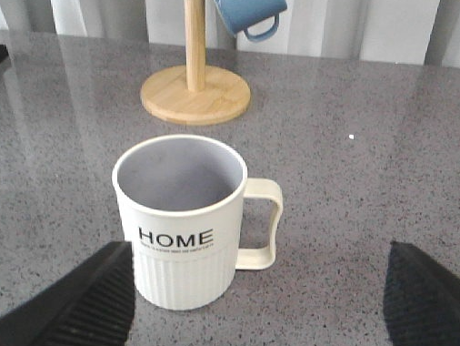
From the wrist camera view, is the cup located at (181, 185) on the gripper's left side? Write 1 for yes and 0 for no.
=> 1
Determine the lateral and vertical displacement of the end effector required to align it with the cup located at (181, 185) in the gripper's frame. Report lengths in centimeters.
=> Move the gripper 6.3 cm left and 6.0 cm down.
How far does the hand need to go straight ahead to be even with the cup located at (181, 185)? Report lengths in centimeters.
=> 21.1 cm from the fingertips.
